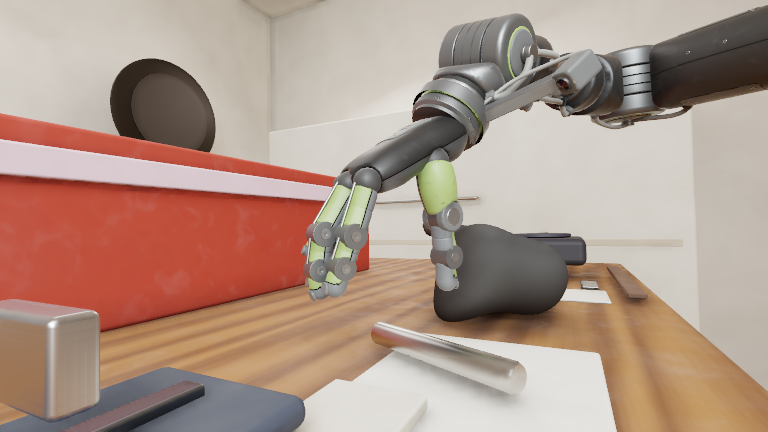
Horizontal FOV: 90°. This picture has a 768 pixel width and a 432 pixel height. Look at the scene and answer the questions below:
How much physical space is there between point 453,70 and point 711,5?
2.425 metres

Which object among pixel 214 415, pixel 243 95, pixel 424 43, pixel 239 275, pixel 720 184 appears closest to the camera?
pixel 214 415

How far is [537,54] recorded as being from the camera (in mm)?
317

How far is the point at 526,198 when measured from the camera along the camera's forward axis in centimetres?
178.2

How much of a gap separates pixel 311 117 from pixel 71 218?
2728 mm

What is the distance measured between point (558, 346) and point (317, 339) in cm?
21.4

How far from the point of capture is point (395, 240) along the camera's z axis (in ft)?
6.790

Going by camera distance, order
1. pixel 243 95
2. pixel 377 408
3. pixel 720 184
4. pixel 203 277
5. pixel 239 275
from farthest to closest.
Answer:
pixel 243 95 > pixel 720 184 > pixel 239 275 > pixel 203 277 > pixel 377 408

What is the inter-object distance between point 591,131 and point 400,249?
1.059 m

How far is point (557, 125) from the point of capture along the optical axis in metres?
1.728

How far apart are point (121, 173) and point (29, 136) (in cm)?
7.9

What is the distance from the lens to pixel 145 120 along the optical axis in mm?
1955

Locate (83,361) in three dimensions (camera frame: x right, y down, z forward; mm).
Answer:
(-88, 43, 113)

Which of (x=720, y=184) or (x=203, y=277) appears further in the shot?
(x=720, y=184)

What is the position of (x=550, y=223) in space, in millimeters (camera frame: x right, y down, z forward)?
(756, 34, 1735)

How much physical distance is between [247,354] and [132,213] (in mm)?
228

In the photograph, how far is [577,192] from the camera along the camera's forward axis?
1.689m

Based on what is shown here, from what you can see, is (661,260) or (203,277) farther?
(661,260)

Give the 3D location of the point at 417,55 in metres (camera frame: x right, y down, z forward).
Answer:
(0.227, -1.088, 2.592)

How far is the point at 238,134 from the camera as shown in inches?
111.96

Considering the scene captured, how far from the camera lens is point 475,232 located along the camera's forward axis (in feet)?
1.266

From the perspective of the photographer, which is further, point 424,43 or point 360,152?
point 424,43

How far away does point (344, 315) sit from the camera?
0.454 meters
